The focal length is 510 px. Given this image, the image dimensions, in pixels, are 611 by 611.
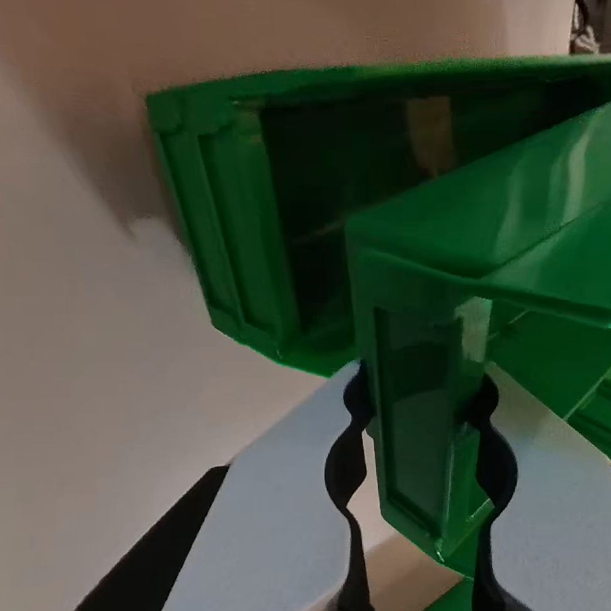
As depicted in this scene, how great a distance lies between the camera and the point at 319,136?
274 mm

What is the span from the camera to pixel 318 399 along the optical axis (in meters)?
0.115

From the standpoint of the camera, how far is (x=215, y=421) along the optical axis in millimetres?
304

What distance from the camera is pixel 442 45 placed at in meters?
0.350

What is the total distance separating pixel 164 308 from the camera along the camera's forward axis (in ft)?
0.911

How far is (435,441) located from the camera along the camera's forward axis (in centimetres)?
12.0

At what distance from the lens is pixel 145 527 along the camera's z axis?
0.289 metres

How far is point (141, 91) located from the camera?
258 millimetres

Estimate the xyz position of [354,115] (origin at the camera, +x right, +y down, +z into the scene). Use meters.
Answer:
(0.030, -0.090, 0.280)

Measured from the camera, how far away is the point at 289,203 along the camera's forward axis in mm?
272
